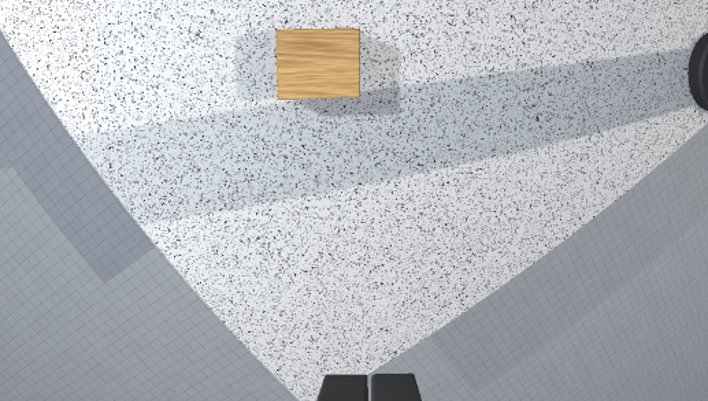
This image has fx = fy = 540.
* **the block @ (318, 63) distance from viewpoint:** 37.0 centimeters
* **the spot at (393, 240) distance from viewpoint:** 47.7 centimeters
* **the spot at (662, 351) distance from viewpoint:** 152.9 centimeters
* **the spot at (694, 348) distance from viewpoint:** 156.3 centimeters
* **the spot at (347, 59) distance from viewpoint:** 37.2 centimeters
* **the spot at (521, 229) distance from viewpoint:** 49.4 centimeters
